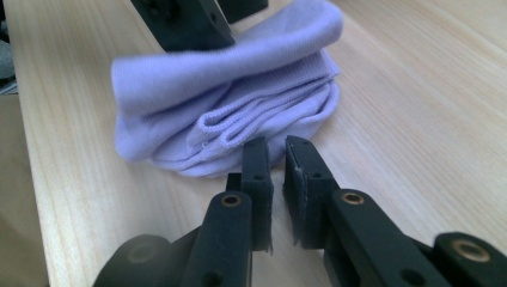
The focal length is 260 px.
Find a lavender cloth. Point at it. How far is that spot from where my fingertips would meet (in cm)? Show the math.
Where the fingertips would meet: pixel (273, 158), depth ≈ 11.2 cm
Lavender cloth: pixel (203, 101), depth ≈ 10.5 cm
Forward = object depth − fingertip depth = 10.5 − 11.2 = -0.7 cm
Right of the fingertips ≈ -2.9 cm
Down from the fingertips ≈ -2.4 cm
Total distance = √(forward² + right² + down²) = √((-0.7)² + (-2.9)² + (-2.4)²) = 3.8 cm
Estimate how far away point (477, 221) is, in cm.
9.6
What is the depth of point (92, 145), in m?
0.131
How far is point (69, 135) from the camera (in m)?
0.136
